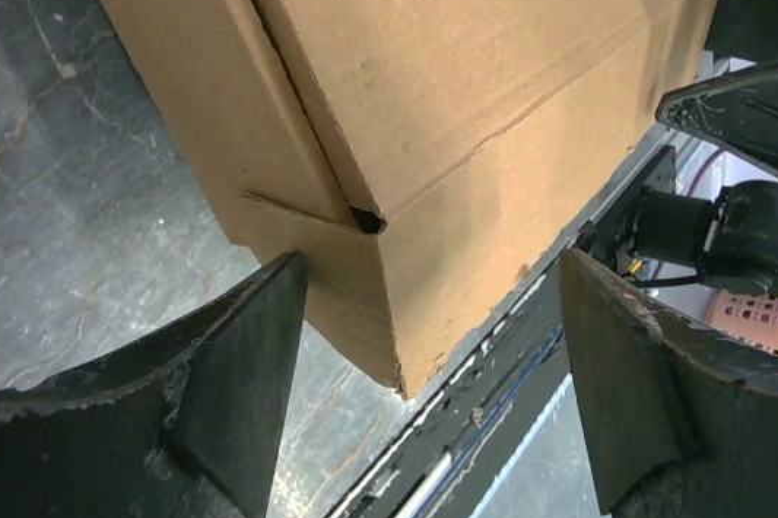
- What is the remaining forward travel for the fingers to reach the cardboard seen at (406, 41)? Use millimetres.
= 26
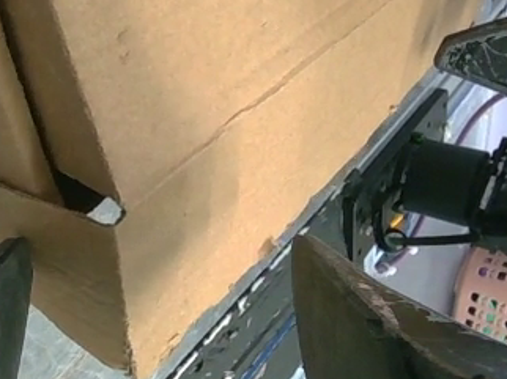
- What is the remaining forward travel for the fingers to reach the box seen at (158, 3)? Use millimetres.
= 16
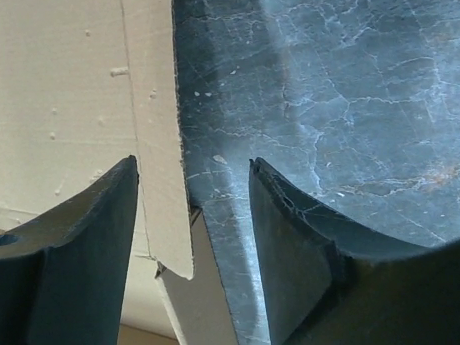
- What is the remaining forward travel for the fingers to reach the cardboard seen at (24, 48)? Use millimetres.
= 111
